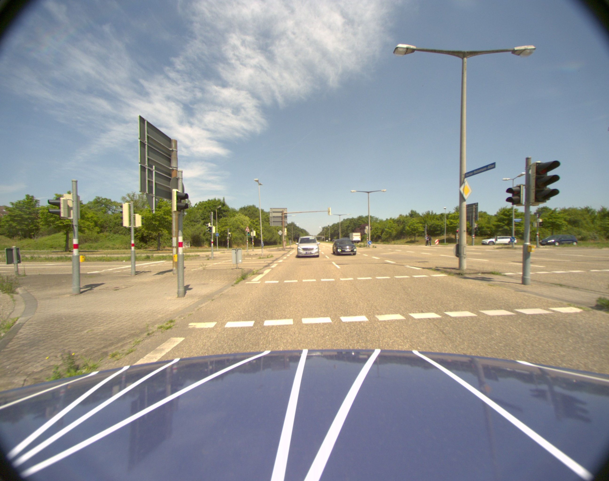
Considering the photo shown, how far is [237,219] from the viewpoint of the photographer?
175 feet

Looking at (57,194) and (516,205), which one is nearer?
(516,205)

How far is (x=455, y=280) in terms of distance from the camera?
7.95m

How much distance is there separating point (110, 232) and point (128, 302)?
45390 mm

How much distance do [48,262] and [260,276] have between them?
2008 centimetres

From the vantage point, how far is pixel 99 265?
1549 cm

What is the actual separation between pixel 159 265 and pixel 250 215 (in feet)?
149

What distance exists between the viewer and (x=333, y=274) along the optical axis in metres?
10.0

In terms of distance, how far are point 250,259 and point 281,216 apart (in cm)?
1509

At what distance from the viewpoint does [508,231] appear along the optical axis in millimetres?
45719

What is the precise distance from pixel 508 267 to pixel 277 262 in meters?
13.2

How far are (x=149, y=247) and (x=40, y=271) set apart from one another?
26.7m

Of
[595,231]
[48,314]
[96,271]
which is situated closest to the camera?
[48,314]

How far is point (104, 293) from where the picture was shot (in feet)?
23.9

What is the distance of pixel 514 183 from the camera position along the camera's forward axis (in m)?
22.1

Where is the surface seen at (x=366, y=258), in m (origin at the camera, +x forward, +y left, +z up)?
(16.73, -4.76, -1.24)

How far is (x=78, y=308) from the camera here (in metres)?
5.62

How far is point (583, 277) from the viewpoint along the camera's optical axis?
7.84 meters

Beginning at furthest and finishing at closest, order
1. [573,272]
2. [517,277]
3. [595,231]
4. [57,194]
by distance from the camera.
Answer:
[595,231]
[57,194]
[573,272]
[517,277]

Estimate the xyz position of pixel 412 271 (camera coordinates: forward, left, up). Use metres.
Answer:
(10.11, -5.04, -1.35)

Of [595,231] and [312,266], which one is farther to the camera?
[595,231]

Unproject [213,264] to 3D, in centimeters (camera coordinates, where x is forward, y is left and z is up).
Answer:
(1559, 674, -156)

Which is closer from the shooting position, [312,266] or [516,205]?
[516,205]
